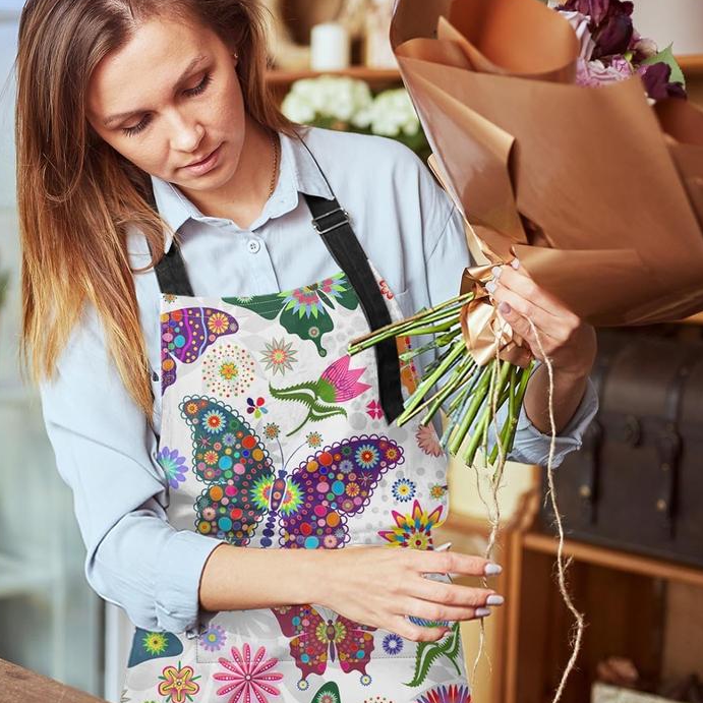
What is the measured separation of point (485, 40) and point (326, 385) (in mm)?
614

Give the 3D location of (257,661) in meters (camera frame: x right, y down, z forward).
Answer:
(-0.11, 0.38, 1.52)

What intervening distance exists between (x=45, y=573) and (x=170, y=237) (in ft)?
5.99

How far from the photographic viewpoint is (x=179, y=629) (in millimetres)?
1455

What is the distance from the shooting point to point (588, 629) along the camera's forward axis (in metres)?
2.82

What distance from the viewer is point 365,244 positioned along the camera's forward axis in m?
1.59

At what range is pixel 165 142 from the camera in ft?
4.66

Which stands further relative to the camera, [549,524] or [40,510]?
[40,510]

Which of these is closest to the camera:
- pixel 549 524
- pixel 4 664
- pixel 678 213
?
pixel 678 213

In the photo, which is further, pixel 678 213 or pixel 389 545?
pixel 389 545

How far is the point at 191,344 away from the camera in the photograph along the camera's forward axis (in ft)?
5.03

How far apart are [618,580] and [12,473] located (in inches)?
58.9

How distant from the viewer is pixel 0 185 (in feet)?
9.67

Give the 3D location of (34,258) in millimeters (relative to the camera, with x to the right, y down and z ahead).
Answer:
(-399, -116, 1550)

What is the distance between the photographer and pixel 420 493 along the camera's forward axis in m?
1.55

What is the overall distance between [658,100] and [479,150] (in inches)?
6.0

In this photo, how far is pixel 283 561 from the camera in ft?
4.43

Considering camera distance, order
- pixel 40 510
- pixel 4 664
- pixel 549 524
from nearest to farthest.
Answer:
pixel 4 664, pixel 549 524, pixel 40 510

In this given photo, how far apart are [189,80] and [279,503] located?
52 centimetres

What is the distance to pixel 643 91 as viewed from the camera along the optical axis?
926mm

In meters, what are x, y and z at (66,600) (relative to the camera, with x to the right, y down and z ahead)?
(-0.73, 0.63, 3.15)

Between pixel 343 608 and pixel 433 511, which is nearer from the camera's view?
pixel 343 608

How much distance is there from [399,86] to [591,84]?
6.58 feet
